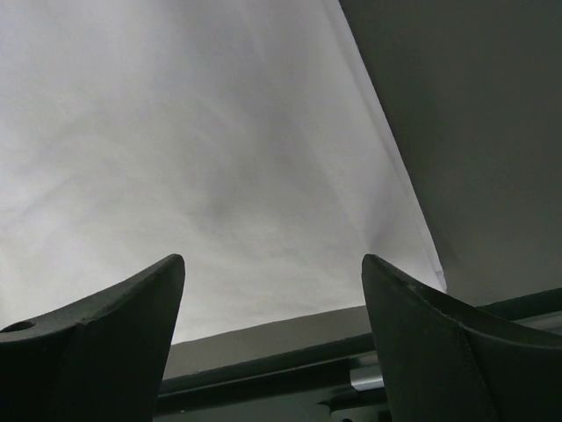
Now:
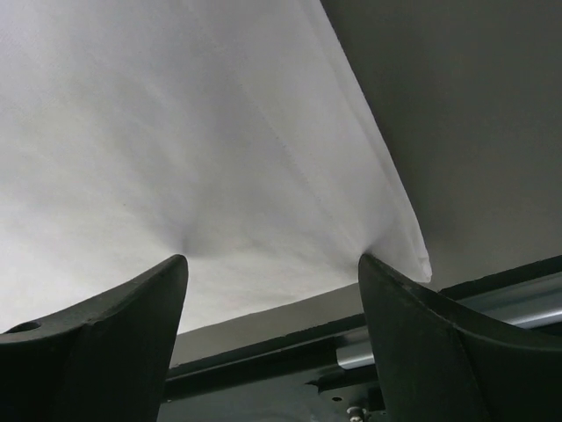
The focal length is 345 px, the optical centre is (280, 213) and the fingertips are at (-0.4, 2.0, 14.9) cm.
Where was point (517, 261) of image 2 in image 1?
[525, 290]
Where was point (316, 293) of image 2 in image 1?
[336, 307]
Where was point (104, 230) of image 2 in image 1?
[158, 232]
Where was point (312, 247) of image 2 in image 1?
[337, 260]
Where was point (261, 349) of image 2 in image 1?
[279, 365]
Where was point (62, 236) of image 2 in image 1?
[120, 235]
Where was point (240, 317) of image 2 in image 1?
[264, 324]
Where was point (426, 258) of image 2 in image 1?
[440, 271]
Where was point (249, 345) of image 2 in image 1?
[270, 355]
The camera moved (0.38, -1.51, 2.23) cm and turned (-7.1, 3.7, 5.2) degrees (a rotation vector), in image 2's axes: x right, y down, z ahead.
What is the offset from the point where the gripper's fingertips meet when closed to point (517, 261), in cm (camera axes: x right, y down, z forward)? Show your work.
Same point in image 1: (525, 290)
Lens distortion: small
Corrected for the turn = (525, 290) rotated by (7.1, -3.7, -5.2) degrees = (493, 224)
Shift in y = 224 - 261 = -37 px
Pixels from centre = 224 - 213 = 11 px
Depth = (focal length × move down - pixels from centre × move ahead) / shift = (345 × (-1.51) - 11 × 2.23) / (-37) = (-520.95 - 24.53) / (-37) = -545.48 / (-37) = 14.7 cm
Right of the camera = (x - centre x) × depth / focal length = (517 - 280) × 14.7 / 345 = 10.1 cm
Down from the camera = (y - centre y) × depth / focal length = (261 - 213) × 14.7 / 345 = 2.0 cm
From the fingertips = (right, down, depth) - fingertips = (10.1, 2.0, 14.7) - (-0.4, 2.0, 14.9) = (10.5, 0.0, -0.2) cm
If I closed now, would that point be between the fingertips? no
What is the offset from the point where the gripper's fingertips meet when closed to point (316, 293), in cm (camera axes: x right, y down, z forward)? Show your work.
Same point in image 1: (336, 307)
Lens distortion: small
Corrected for the turn = (336, 307) rotated by (7.1, -3.7, -5.2) degrees = (318, 258)
Shift in y = 258 - 293 = -35 px
Pixels from centre = 258 - 213 = 45 px
Depth = (focal length × move down - pixels from centre × move ahead) / shift = (345 × (-1.51) - 45 × 2.23) / (-35) = (-520.95 - 100.35) / (-35) = -621.3 / (-35) = 17.8 cm
Right of the camera = (x - centre x) × depth / focal length = (316 - 280) × 17.8 / 345 = 1.9 cm
Down from the camera = (y - centre y) × depth / focal length = (293 - 213) × 17.8 / 345 = 4.1 cm
From the fingertips = (right, down, depth) - fingertips = (1.9, 4.1, 17.8) - (-0.4, 2.0, 14.9) = (2.3, 2.1, 2.9) cm
If I closed now, would that point be between the fingertips? no
